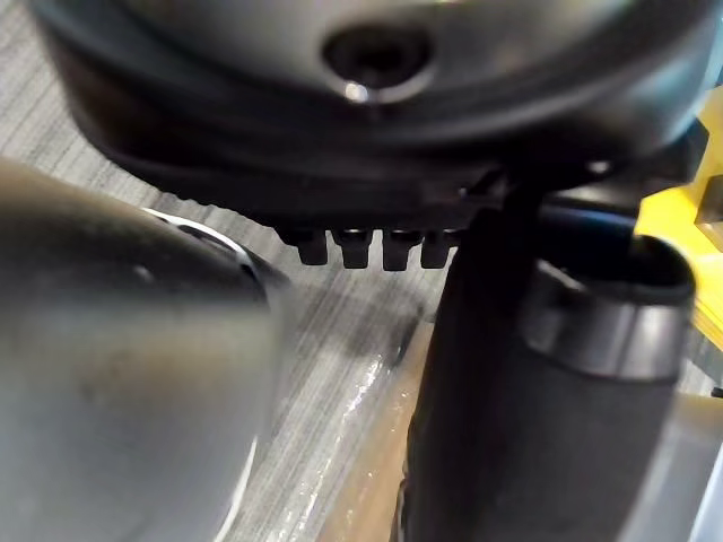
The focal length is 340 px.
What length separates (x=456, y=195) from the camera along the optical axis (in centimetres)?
6.0

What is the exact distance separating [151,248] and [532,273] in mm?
83

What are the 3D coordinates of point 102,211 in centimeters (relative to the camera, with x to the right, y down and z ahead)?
(-6.1, -1.7, 7.5)

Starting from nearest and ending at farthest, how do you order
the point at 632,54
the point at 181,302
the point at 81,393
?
the point at 632,54 < the point at 81,393 < the point at 181,302

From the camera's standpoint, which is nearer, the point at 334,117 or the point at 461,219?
the point at 334,117

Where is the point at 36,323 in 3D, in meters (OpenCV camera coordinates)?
(-0.056, 0.006, 0.055)

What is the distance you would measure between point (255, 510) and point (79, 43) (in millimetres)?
746

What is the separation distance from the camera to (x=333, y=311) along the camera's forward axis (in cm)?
62.8

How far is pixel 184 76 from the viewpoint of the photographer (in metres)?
0.042

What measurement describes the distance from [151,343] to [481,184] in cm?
7.6

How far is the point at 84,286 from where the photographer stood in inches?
2.47

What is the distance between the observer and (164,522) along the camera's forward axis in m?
0.081

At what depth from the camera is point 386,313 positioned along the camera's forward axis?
0.666 metres

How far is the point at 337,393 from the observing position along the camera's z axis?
647 millimetres

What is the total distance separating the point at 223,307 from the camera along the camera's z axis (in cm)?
10.1

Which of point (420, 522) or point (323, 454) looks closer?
point (420, 522)

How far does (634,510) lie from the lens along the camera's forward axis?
0.165 ft

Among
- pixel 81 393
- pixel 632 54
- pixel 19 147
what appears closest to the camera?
pixel 632 54

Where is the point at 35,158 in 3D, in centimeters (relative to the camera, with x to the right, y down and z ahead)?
(-51.8, -19.8, 50.4)

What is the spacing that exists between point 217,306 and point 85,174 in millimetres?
618

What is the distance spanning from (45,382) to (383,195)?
0.065m

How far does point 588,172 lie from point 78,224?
0.093 m

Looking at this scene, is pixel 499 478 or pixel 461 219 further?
pixel 461 219
